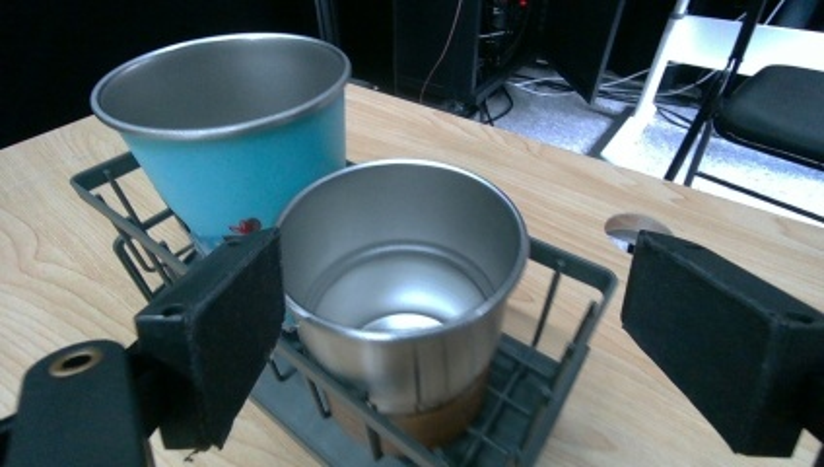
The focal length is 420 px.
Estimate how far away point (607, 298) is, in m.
0.144
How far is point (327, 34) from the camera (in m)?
1.447
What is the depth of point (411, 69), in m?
1.618
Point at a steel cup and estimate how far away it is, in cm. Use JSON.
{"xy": [409, 292], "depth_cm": 18.6}
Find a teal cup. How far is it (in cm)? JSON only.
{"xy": [230, 135], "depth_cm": 12.0}
